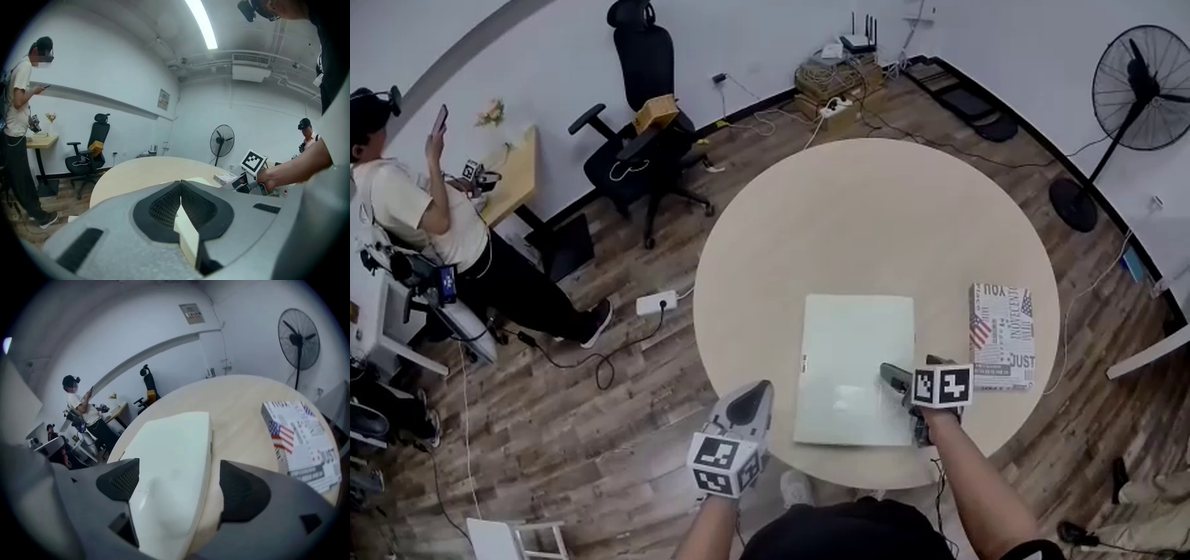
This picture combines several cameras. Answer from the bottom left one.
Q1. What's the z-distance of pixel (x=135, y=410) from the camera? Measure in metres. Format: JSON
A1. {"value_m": 1.957}

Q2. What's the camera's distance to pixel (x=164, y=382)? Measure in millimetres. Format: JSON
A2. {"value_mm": 1787}

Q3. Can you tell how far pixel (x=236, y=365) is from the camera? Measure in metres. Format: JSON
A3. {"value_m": 1.635}

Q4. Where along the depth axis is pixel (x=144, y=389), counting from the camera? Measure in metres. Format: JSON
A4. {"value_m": 1.761}

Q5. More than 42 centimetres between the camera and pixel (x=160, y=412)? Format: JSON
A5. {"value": true}

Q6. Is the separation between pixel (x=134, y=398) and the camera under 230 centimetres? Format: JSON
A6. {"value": true}

